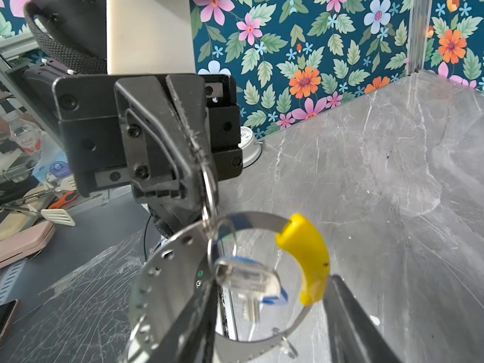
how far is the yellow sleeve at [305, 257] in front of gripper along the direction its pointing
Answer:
0.6in from the fingertips.
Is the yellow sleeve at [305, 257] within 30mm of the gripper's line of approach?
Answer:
yes
